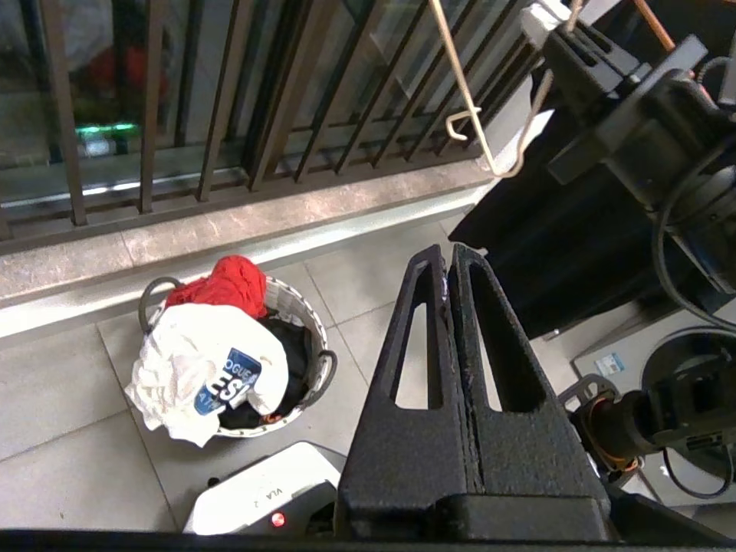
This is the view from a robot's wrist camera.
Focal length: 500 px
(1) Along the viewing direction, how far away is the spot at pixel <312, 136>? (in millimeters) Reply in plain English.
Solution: Somewhere near 1219mm.
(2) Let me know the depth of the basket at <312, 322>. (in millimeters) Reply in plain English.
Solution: Around 1179mm.
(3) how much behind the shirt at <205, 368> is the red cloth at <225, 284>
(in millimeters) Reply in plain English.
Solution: By about 158mm.
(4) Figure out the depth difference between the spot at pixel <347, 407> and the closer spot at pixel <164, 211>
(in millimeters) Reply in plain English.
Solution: It's 312mm farther away.
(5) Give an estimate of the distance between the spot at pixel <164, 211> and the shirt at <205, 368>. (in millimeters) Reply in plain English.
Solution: It's about 429mm.
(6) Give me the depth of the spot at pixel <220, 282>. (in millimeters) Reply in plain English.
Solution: 1102mm from the camera.
